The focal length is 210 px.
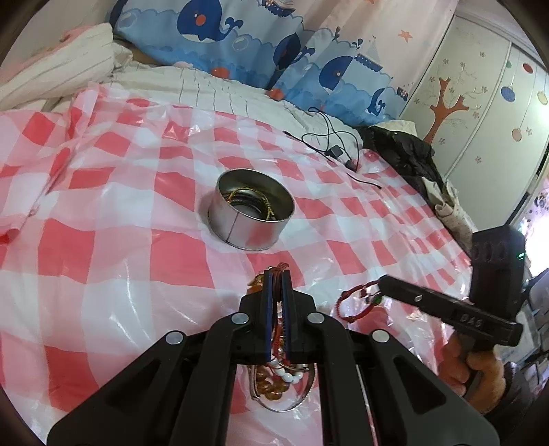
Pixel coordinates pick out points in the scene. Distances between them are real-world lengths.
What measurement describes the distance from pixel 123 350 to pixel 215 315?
7.8cm

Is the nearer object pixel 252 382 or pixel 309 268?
pixel 252 382

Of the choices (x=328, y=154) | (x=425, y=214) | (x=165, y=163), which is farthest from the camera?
(x=328, y=154)

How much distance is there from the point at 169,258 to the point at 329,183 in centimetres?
37.4

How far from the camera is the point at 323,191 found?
40.8 centimetres

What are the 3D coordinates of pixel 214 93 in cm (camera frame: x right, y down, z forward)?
(-19.0, -42.5, 57.6)

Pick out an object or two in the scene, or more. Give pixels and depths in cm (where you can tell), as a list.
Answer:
- red string bracelet (357, 302)
- red-checked plastic sheet (103, 240): 13.4 cm
- round metal tin (252, 213)
- dark garment (405, 154): 70.8 cm
- whale-print curtain (261, 51): 73.9 cm

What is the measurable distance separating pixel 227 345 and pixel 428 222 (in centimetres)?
69.0

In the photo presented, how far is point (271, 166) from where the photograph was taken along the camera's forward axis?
1.272 feet

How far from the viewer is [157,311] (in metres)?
0.124

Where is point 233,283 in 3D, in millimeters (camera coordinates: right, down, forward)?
(-37, 56, 188)

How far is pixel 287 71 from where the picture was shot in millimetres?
727

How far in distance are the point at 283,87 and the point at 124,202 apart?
2.754 feet

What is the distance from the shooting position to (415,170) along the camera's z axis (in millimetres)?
690

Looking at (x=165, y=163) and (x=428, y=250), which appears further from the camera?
(x=428, y=250)

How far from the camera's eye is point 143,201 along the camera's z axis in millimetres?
178

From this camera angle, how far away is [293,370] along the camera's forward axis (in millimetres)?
147

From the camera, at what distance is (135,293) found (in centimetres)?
12.1
